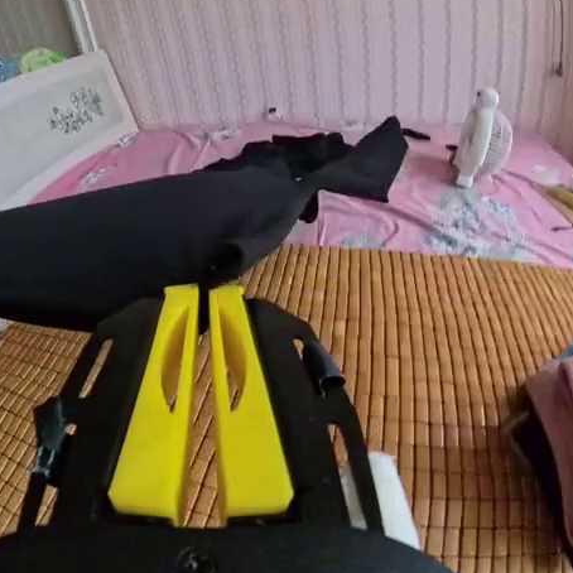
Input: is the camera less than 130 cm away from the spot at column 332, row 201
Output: Yes
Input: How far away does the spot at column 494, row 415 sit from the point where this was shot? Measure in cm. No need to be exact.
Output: 46 cm, roughly.
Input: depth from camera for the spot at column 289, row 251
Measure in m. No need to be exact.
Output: Around 0.76 m.
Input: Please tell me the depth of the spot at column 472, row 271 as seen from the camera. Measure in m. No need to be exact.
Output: Roughly 0.70 m from the viewpoint.
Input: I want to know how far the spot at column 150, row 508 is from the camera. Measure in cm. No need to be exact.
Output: It's about 5 cm away.
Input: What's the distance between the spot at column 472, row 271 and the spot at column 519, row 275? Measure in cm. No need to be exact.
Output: About 11 cm apart.
